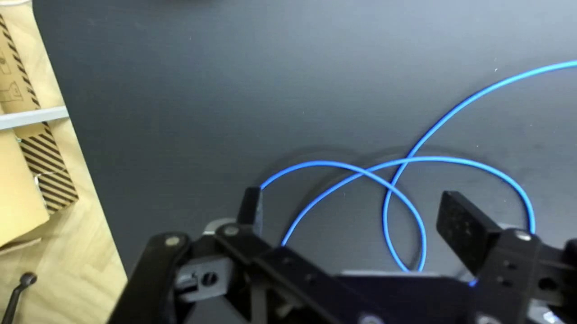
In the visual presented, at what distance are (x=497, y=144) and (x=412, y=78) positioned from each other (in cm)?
14.1

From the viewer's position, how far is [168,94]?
0.458 m

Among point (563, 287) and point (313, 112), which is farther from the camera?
point (313, 112)

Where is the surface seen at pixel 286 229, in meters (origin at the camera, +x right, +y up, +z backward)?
(-0.005, -0.100, -0.497)

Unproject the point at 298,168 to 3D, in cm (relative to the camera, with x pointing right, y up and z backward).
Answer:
(1.2, -0.7, -46.3)

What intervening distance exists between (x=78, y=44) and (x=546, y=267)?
1.780 feet

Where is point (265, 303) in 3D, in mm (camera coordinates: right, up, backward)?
(-7, -42, -99)

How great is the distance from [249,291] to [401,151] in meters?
0.380

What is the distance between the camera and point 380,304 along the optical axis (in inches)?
3.31

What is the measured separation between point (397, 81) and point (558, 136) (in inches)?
8.32

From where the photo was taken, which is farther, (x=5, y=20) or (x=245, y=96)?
(x=5, y=20)

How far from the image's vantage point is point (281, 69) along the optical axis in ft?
1.410

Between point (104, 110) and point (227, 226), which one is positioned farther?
point (104, 110)

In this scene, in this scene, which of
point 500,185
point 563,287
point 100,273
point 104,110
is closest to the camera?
point 563,287

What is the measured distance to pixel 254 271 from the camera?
0.309 feet

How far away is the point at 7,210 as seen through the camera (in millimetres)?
1046

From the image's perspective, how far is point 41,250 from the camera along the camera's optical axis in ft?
4.908

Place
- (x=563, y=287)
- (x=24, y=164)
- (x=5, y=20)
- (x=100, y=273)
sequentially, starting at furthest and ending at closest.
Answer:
(x=100, y=273), (x=5, y=20), (x=24, y=164), (x=563, y=287)

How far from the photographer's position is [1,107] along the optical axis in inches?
47.11

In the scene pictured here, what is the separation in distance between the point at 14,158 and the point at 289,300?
4.424 feet

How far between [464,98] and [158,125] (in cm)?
41.1

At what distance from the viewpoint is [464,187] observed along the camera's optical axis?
44.8cm

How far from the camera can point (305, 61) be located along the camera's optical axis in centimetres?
42.4
